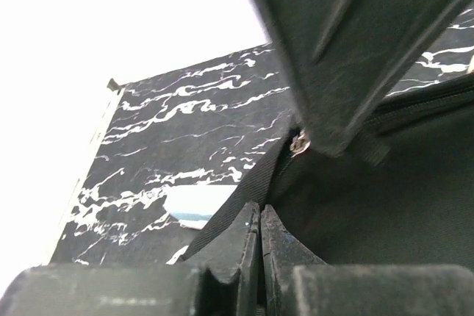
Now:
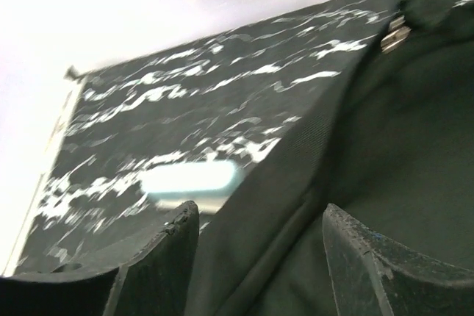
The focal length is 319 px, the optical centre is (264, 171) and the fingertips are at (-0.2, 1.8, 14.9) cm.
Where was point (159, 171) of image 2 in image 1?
[182, 189]
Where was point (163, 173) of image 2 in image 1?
[185, 192]
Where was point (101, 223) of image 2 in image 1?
[125, 235]
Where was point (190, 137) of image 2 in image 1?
[217, 154]
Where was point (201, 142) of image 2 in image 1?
[227, 161]
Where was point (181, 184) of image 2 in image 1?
[203, 206]
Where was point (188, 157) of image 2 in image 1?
[212, 176]
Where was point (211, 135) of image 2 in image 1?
[237, 153]
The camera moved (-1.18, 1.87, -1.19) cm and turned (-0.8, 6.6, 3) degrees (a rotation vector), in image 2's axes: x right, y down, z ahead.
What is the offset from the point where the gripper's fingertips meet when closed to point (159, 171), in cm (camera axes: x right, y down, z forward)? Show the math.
In image 1: (182, 189)
Lens distortion: small
Corrected for the turn = (182, 189) rotated by (0.8, -6.6, -3) degrees = (143, 191)
Disparity in y = 191 − 171 = 20 px
Pixels from centre = 191 − 171 = 20 px
Depth = (focal length × move down − pixels from centre × move ahead) / disparity = (319 × 1.87 − 20 × (-1.19)) / 20 = (596.53 − (-23.8)) / 20 = 620.33 / 20 = 31.0 cm
Right of the camera = (x − centre x) × depth / focal length = (159 − 264) × 31.0 / 319 = -10.2 cm
Down from the camera = (y − centre y) × depth / focal length = (171 − 171) × 31.0 / 319 = 0.0 cm
From the fingertips = (right, down, depth) − fingertips = (-10.2, 0.0, 31.0) − (-0.2, 1.8, 14.9) = (-10.0, -1.8, 16.1) cm
Between the fingers? no
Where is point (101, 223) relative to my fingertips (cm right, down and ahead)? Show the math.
In image 1: (125, 235)
Lens distortion: small
Corrected for the turn = (125, 235) rotated by (0.8, -6.6, -3) degrees = (83, 243)
Disparity in y = 243 − 223 = 20 px
Pixels from centre = 243 − 171 = 72 px
Depth = (focal length × move down − pixels from centre × move ahead) / disparity = (319 × 1.87 − 72 × (-1.19)) / 20 = (596.53 − (-85.68)) / 20 = 682.21 / 20 = 34.1 cm
Right of the camera ≈ -17.7 cm
Down from the camera ≈ 5.7 cm
From the fingertips = (right, down, depth) − fingertips = (-17.7, 5.7, 34.1) − (-0.2, 1.8, 14.9) = (-17.5, 3.9, 19.2) cm
Between the fingers? no
